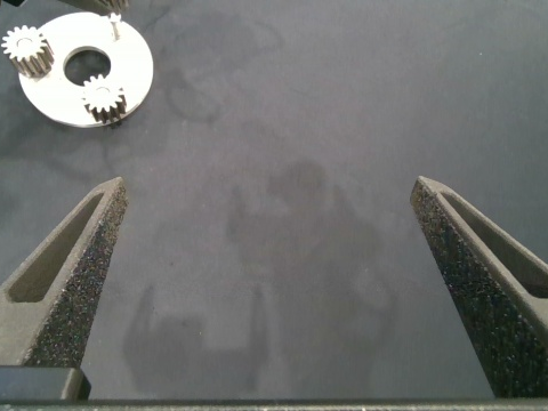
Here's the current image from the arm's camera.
What's the actual width across the small silvery-white metal spur gear located at (27, 49), in millimeters?
about 41 mm

distance camera the white disc located at (78, 32)
I need it in millimeters.
about 406 mm

